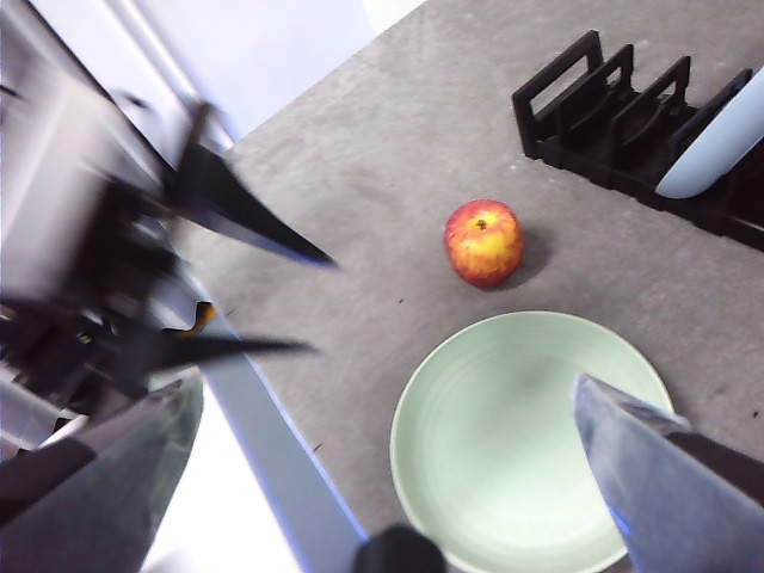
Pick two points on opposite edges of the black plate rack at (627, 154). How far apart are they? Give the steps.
Physical size ~ 12.6 cm
Edges: (630, 194), (678, 60)
Size in pixels = sqrt((678 - 630)**2 + (194 - 60)**2) = 142 px
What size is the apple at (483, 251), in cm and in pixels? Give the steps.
Physical size ~ 7.7 cm
Edges: (483, 199), (483, 285)
Size in pixels = 285 - 199 = 86 px
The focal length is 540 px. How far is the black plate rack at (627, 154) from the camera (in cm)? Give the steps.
Depth = focal length * physical size / size in pixels = 540 * 12.6 / 142 = 47.9 cm
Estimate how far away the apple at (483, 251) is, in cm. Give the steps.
Depth = focal length * physical size / size in pixels = 540 * 7.7 / 86 = 48.3 cm
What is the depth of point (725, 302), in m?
0.410
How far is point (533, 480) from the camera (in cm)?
38.3
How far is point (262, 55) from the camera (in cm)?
134.6
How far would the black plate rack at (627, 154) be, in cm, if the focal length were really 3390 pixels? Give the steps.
Depth = focal length * physical size / size in pixels = 3390 * 12.6 / 142 = 300.8 cm
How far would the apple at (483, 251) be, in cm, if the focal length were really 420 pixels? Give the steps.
Depth = focal length * physical size / size in pixels = 420 * 7.7 / 86 = 37.6 cm
